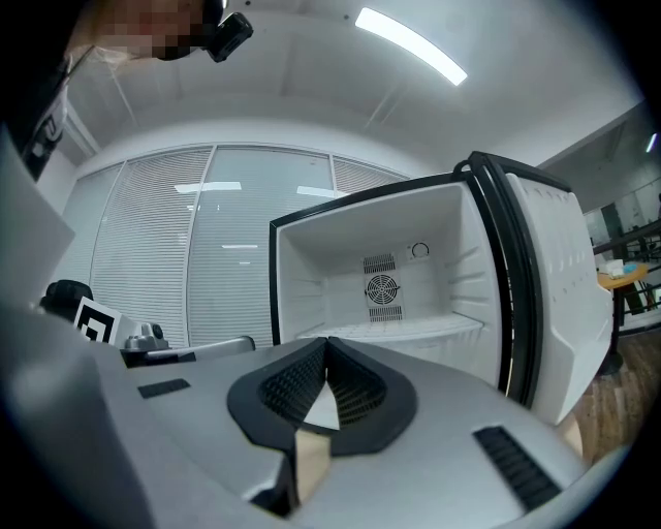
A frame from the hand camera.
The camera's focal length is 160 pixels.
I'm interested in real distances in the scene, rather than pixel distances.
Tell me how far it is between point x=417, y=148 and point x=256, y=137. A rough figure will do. It comes to 238 centimetres.
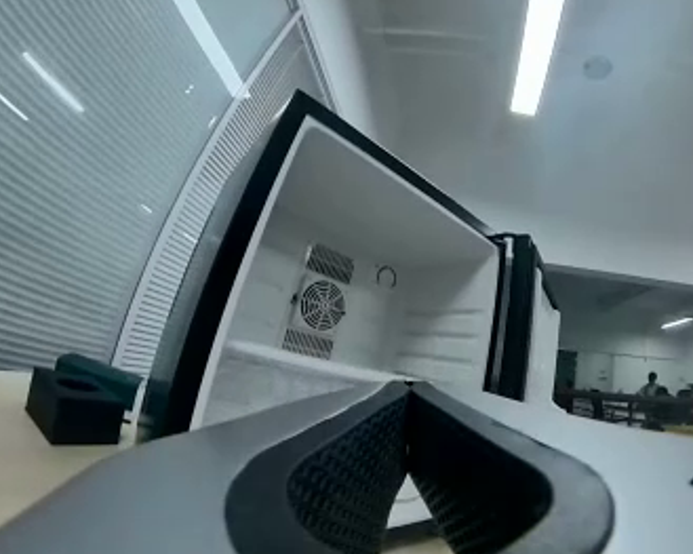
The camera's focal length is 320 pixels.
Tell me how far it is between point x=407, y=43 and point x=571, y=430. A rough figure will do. It comes to 271 centimetres.
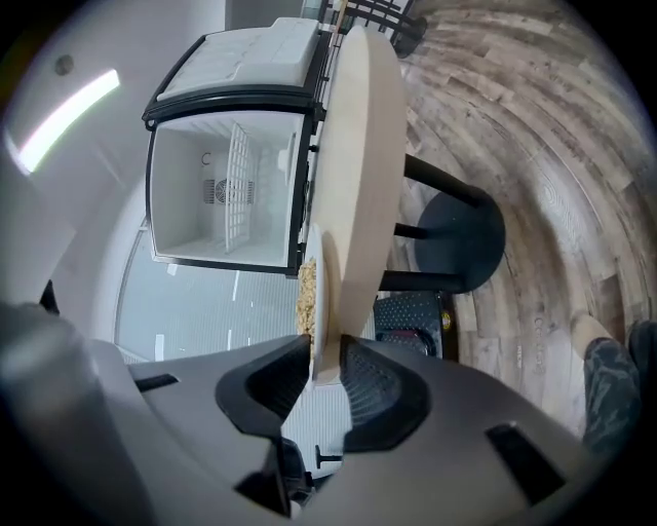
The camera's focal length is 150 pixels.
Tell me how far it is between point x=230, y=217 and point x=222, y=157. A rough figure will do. It comes to 28 centimetres.
